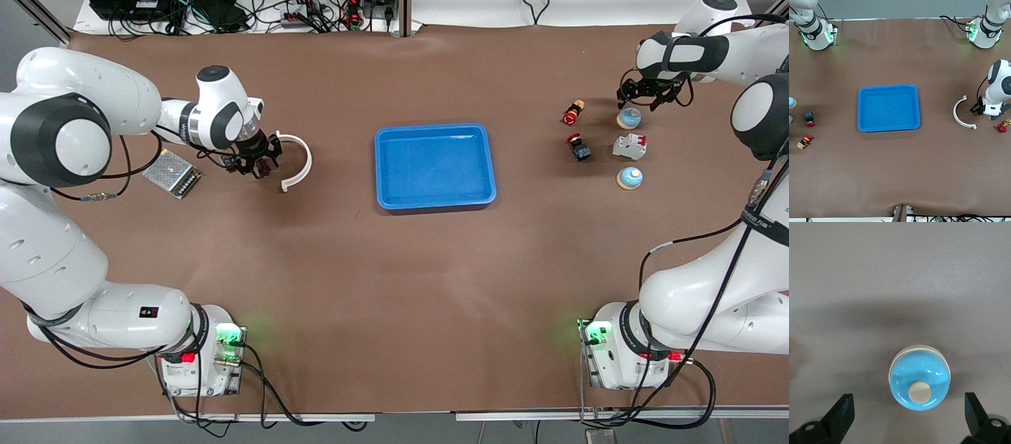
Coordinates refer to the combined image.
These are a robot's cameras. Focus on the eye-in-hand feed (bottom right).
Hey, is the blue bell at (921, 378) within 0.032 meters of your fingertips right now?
yes
